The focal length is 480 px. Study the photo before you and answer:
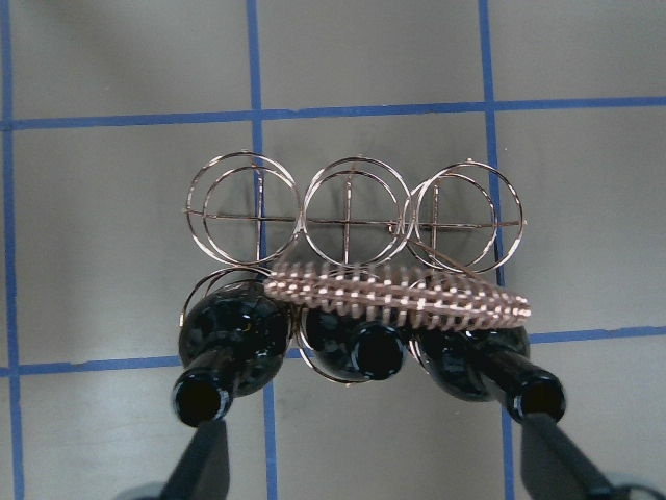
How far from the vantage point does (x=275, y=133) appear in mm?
478

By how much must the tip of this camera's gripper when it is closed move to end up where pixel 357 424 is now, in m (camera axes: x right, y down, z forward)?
(0.007, 0.116, 0.318)

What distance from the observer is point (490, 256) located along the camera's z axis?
488 mm

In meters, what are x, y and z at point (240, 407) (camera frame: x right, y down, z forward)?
(-0.097, 0.158, 0.472)

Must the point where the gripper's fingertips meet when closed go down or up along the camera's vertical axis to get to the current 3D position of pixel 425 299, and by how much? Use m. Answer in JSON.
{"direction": "up", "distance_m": 0.043}

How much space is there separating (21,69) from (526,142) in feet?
1.662

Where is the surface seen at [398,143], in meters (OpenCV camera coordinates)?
(0.059, -0.104, 0.484)

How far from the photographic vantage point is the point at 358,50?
1.586 ft

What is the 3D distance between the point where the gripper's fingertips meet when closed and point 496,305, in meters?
0.059

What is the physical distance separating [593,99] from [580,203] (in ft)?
0.357

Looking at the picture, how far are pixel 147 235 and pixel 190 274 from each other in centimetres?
5.7

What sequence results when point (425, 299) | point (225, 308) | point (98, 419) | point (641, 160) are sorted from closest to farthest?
1. point (425, 299)
2. point (225, 308)
3. point (98, 419)
4. point (641, 160)

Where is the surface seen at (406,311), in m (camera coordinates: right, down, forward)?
(0.023, 0.023, 0.166)

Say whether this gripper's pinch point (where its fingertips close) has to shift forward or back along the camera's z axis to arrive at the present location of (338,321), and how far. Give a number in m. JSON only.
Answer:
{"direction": "forward", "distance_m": 0.144}

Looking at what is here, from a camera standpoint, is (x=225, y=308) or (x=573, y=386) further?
(x=573, y=386)

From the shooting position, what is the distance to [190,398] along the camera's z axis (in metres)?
0.225

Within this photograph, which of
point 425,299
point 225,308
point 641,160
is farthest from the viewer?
point 641,160

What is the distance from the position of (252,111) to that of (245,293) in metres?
0.237

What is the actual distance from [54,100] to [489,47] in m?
0.437

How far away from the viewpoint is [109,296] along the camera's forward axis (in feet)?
1.536

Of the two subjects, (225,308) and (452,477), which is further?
(452,477)

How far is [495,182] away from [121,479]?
47.3 centimetres

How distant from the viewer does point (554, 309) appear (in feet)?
1.604

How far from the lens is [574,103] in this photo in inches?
19.41

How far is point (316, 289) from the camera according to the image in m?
0.160

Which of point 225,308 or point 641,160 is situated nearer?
point 225,308

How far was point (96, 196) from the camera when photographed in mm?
469
